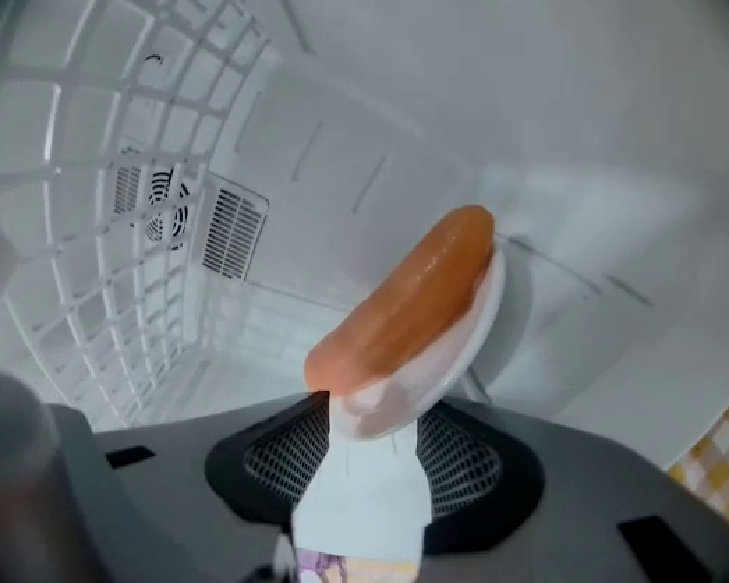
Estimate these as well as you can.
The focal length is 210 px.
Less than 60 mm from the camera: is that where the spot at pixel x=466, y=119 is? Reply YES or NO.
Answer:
NO.
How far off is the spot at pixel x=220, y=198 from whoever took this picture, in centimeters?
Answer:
About 16.0 cm.
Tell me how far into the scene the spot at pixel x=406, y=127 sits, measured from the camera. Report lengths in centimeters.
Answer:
About 13.6 cm.
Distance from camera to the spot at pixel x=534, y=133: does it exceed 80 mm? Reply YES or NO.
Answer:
YES.
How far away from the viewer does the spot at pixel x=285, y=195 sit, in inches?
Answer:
About 6.3 in.
